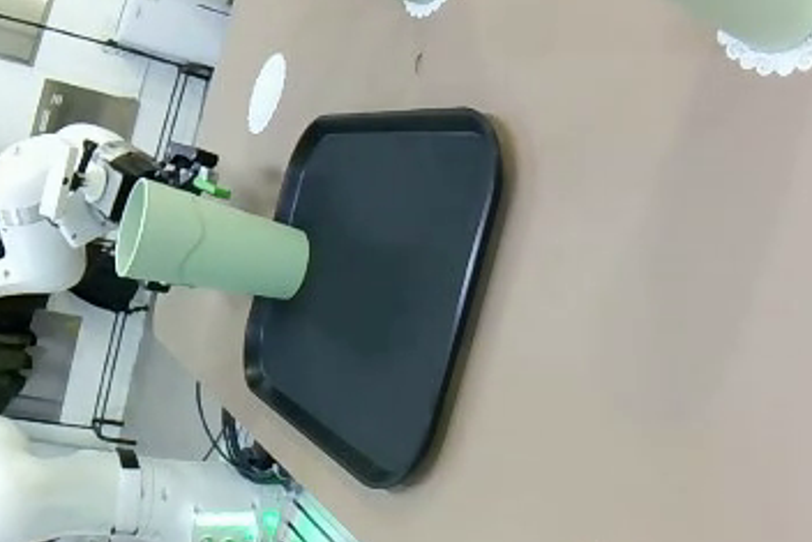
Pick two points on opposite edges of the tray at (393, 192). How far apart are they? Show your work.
Physical span: about 26.6 cm
Opposite edges: (327, 451), (412, 111)
Span in pixels = sqrt((412 - 327)^2 + (451 - 111)^2) = 350 px
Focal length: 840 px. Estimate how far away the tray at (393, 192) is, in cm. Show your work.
Depth = focal length * physical span / span in pixels = 840 * 26.6 / 350 = 63.8 cm
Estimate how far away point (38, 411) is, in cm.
444.6
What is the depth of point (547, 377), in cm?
44.8
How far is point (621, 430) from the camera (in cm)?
39.3
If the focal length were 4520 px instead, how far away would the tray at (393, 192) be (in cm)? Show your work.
Depth = focal length * physical span / span in pixels = 4520 * 26.6 / 350 = 343.5 cm
